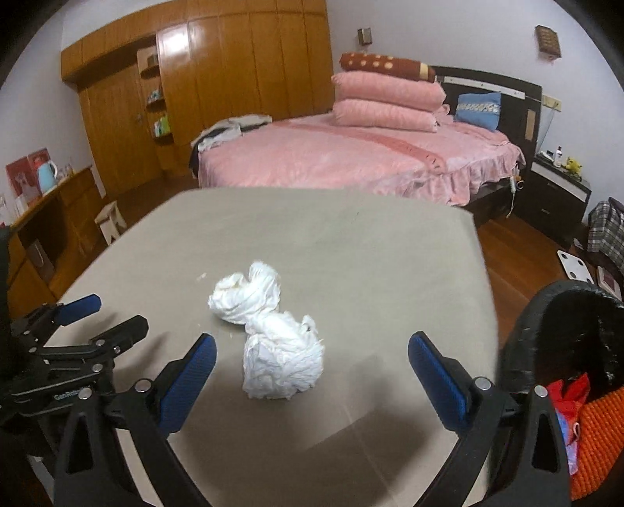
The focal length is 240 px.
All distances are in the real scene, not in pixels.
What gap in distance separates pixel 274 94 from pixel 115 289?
3296 millimetres

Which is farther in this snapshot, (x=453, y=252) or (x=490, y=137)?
(x=490, y=137)

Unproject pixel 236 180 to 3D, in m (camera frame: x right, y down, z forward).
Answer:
(-0.208, -0.237, 0.611)

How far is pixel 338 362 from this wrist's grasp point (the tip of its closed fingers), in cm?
4.8

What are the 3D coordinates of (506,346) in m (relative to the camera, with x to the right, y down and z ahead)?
(0.156, 0.064, 0.137)

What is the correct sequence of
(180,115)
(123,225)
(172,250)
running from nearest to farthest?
(172,250) < (123,225) < (180,115)

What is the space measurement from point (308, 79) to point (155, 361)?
12.010 feet

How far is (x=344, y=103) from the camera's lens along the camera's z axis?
1.130 m

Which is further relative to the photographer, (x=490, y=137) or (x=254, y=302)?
(x=490, y=137)

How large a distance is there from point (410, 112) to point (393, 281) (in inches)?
50.02

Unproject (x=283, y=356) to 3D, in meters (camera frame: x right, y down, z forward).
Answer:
(-0.018, 0.055, 0.139)

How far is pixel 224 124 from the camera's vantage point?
1.459 metres

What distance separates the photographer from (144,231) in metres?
0.359

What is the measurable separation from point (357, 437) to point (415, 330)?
9.5cm

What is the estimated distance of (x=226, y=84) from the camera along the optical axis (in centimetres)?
219.1

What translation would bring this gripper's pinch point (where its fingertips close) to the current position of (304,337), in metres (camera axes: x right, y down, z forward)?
(-0.006, 0.010, 0.022)

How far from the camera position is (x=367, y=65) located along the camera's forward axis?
93.7cm

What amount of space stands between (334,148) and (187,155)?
2.550 m

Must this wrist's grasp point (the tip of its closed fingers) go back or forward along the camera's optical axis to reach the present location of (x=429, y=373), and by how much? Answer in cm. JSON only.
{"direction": "back", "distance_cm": 4.6}

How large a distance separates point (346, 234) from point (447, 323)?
0.512ft

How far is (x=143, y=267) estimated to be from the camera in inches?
10.71

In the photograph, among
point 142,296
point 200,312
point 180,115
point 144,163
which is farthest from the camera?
point 144,163

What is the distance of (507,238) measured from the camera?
3.436 ft

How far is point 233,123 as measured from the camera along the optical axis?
147.7 cm

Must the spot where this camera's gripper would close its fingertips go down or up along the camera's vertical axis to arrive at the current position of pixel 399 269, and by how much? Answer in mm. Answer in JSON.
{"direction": "up", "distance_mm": 33}

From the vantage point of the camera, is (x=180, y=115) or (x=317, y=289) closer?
(x=317, y=289)

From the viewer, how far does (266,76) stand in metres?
2.353
